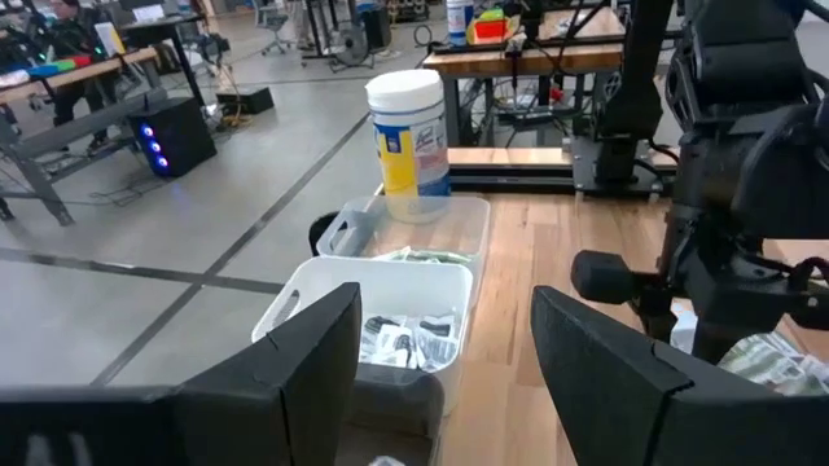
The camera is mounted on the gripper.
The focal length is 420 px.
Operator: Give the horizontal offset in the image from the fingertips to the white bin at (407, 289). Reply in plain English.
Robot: Compared with the fingertips, the white bin at (407, 289) sits off to the side by 2.2 centimeters left.
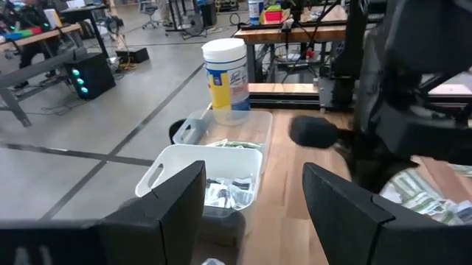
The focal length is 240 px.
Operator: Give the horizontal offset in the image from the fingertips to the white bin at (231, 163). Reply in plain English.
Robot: Compared with the fingertips, the white bin at (231, 163) sits off to the side by 2.2 centimeters left.
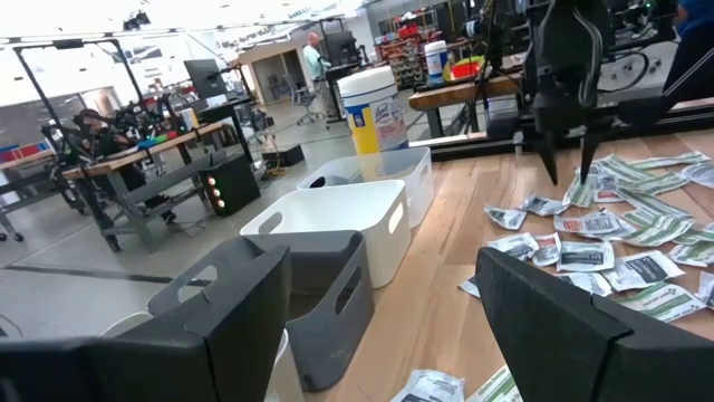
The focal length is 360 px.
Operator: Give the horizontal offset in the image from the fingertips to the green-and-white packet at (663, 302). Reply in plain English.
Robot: Compared with the fingertips, the green-and-white packet at (663, 302) sits off to the side by 23.9 centimeters right.
